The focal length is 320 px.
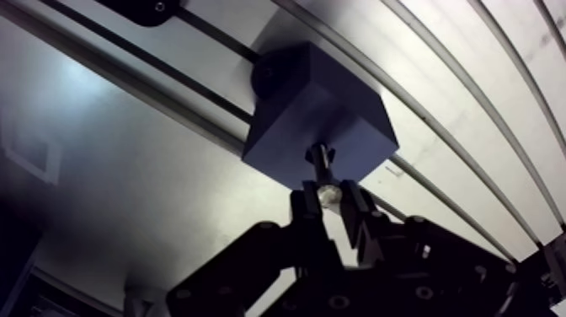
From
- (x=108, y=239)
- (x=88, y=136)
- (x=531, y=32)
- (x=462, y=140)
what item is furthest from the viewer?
(x=108, y=239)

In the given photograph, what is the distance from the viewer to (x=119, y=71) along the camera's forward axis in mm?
254

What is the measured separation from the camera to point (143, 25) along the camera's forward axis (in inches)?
8.46

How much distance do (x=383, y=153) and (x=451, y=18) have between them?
0.120 metres

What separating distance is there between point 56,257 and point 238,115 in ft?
1.526

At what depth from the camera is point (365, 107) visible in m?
0.203

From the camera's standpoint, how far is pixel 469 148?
0.270 meters

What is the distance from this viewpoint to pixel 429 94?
241mm

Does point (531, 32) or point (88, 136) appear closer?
point (531, 32)

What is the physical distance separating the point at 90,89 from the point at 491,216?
459 millimetres

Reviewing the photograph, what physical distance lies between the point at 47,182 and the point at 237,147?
0.266 m

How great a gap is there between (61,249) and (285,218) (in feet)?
1.296

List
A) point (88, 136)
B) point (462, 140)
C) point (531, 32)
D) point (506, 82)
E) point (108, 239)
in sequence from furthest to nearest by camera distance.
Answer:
point (108, 239) → point (88, 136) → point (462, 140) → point (506, 82) → point (531, 32)

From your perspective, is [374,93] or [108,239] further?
[108,239]

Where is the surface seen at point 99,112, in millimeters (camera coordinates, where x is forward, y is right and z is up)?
(268, -159, 46)

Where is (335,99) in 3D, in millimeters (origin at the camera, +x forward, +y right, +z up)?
(179, 37, 35)

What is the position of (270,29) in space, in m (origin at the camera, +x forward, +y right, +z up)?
(0.223, 0.000, 0.097)

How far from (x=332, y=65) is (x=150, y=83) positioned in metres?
0.155

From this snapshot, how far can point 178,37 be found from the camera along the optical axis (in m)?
0.232

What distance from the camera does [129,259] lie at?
16.93 inches

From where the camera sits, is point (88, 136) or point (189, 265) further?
point (189, 265)

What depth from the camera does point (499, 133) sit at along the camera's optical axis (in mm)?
254

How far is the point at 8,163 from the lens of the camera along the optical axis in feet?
1.086
